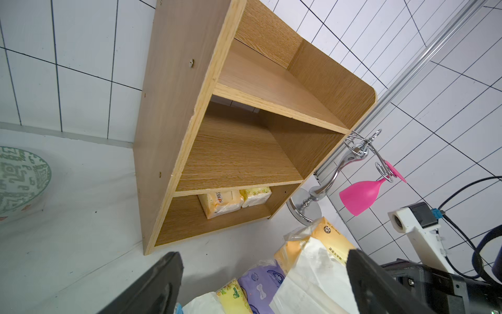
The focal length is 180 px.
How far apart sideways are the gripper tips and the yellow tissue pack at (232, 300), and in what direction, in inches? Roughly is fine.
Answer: Estimate: 2 inches to the left.
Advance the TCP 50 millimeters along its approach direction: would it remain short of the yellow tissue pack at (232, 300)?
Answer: yes
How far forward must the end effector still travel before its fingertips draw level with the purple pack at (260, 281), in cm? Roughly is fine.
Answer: 13 centimeters or so.
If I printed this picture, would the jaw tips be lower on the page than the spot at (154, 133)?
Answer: Yes.
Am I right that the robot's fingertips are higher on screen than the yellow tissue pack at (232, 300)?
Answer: Yes.
